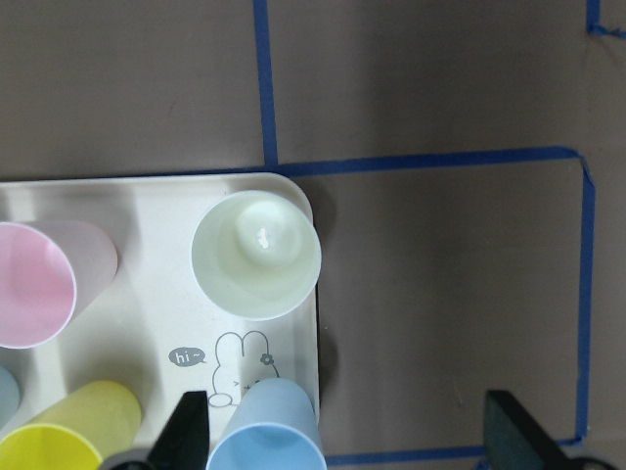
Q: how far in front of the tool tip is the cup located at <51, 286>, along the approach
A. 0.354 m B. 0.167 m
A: B
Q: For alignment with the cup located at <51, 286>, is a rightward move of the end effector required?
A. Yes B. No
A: B
